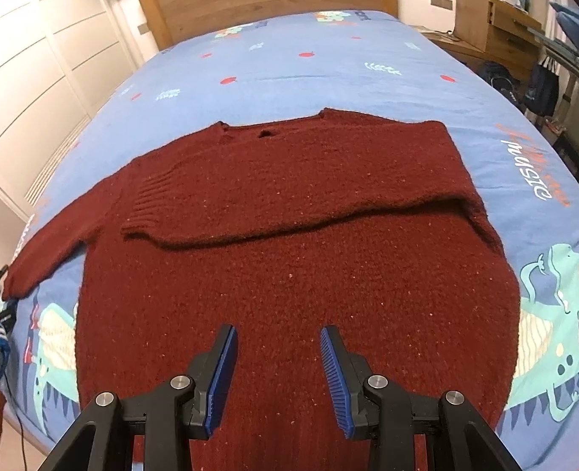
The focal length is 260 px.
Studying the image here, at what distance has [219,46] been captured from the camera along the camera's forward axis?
891 millimetres

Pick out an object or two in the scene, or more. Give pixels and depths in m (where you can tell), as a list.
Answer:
- dark red knitted sweater (285, 269): 0.235 m
- blue bedsheet (540, 210)

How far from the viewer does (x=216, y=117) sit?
0.450 meters

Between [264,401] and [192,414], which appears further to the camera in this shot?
[264,401]

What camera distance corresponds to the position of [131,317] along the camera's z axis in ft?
0.735

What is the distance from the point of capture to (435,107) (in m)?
0.406

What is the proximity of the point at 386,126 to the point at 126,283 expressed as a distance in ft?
1.236

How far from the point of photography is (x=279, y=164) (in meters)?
0.300

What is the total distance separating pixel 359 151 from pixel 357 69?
0.389m

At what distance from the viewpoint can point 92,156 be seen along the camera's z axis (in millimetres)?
506

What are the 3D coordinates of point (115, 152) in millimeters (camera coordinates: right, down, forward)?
(-382, -196, 471)

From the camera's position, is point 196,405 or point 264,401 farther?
point 264,401

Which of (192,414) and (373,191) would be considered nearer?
(192,414)

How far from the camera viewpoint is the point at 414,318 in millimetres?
194

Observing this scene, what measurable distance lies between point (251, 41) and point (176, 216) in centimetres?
95.0

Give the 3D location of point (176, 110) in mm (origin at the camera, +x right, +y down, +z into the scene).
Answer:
(-256, -296, 518)

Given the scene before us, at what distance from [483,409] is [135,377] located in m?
0.313

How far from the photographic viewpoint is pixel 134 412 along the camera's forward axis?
0.188ft
